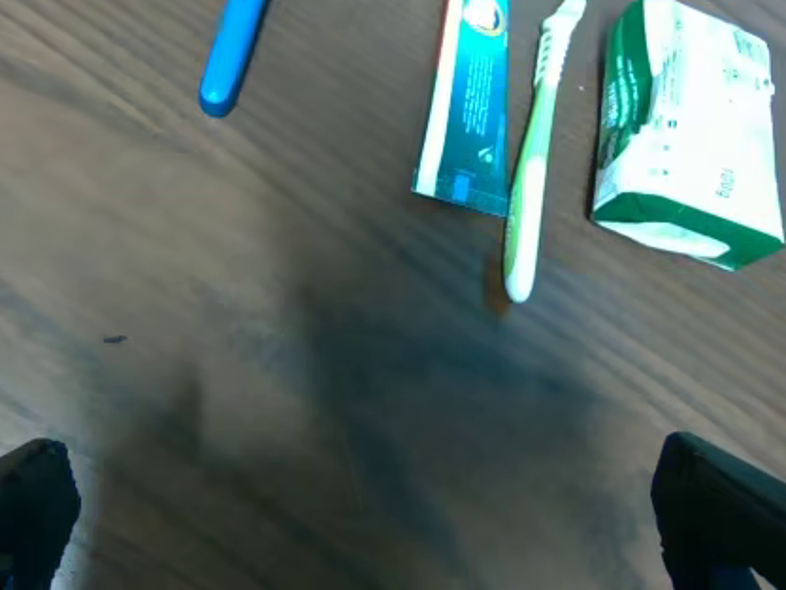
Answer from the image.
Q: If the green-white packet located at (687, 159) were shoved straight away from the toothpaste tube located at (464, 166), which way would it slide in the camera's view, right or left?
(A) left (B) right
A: (B)
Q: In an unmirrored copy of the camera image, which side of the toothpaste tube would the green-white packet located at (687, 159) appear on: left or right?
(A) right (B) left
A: (A)
